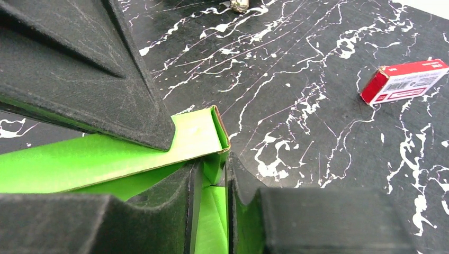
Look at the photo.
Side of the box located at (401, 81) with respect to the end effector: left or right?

Going by the photo, right.

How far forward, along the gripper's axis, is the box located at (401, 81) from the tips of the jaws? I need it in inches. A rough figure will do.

3 in.

